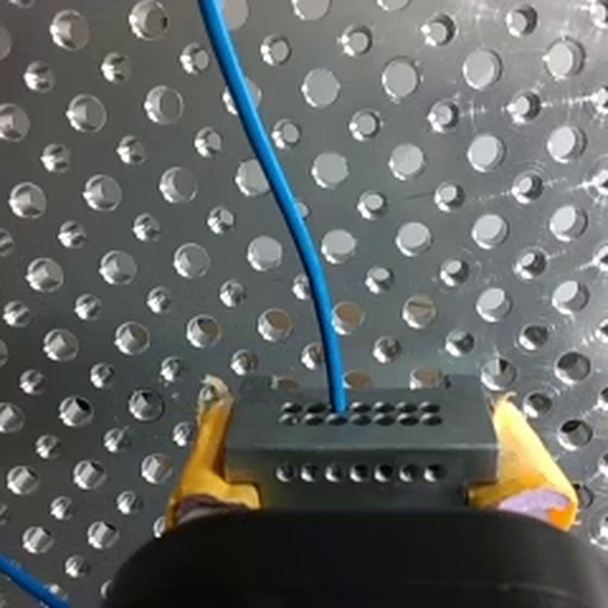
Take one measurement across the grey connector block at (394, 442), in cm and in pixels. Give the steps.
Physical span ≈ 4.1 cm
Edges: (226, 444), (494, 441)
Apparent span = √((494 − 226)² + (444 − 441)²) = 268 px
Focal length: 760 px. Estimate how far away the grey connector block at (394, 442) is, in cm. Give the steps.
Depth = focal length × physical span / apparent span = 760 × 4.1 / 268 = 11.6 cm
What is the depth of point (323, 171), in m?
0.197
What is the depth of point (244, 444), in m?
0.116
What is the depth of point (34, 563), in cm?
23.4
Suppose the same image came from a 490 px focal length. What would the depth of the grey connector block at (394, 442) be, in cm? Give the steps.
Depth = focal length × physical span / apparent span = 490 × 4.1 / 268 = 7.5 cm
